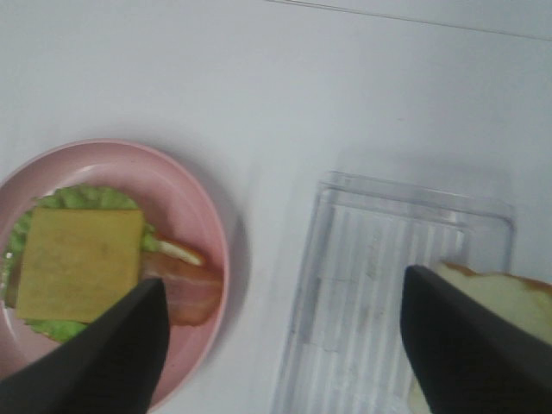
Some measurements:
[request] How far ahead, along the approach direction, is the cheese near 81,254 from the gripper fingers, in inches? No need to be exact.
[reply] 7 inches
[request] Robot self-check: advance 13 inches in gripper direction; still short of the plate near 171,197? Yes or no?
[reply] no
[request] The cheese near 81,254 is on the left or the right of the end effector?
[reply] left
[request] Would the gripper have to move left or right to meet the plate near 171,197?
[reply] left
